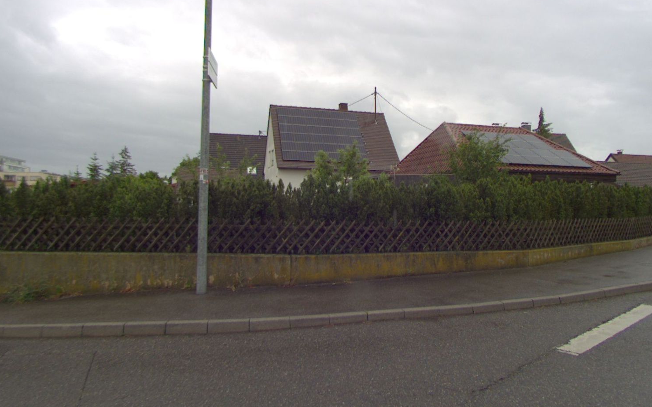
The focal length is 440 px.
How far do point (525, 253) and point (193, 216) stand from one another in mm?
6548

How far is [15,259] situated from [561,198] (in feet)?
36.9

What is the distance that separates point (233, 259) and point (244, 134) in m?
47.7

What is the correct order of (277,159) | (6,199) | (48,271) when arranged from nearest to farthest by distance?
(48,271) → (6,199) → (277,159)

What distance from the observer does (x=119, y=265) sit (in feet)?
24.3

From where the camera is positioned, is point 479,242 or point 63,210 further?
point 479,242

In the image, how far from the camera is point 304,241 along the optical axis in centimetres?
760

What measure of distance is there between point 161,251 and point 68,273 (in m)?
1.56

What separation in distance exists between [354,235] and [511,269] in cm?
325

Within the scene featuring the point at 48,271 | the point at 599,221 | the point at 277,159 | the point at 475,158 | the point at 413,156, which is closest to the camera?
the point at 48,271

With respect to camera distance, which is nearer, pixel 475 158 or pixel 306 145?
pixel 475 158

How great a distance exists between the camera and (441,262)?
8.32m

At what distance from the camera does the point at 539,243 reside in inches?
364

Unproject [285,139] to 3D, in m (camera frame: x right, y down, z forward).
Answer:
(-2.91, -4.39, 31.06)

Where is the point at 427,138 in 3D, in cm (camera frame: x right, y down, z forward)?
(530, -327, 2271)

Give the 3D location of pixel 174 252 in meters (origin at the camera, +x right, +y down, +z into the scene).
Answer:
(-2.55, 0.80, 7.40)

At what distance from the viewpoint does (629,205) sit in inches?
510

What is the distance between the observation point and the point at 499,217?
8978mm

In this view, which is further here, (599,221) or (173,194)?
(599,221)

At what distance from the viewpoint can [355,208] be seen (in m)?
8.00

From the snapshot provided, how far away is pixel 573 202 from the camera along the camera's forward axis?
35.6 feet

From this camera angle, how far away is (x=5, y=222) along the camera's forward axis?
7.49 m

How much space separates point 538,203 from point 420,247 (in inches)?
130
